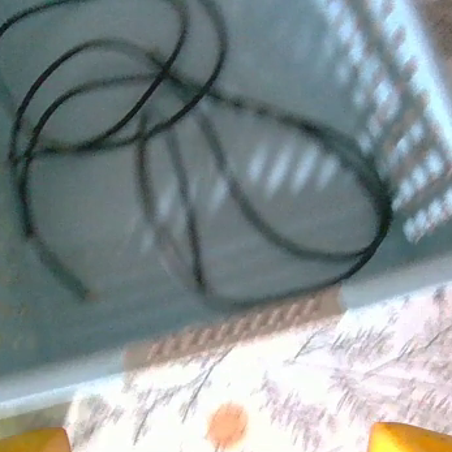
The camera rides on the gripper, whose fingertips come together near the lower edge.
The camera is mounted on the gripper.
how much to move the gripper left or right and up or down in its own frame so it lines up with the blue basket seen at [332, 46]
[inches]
The gripper should go 2.6 in to the right and 2.3 in up.

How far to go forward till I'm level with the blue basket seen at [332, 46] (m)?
Around 0.233 m forward.

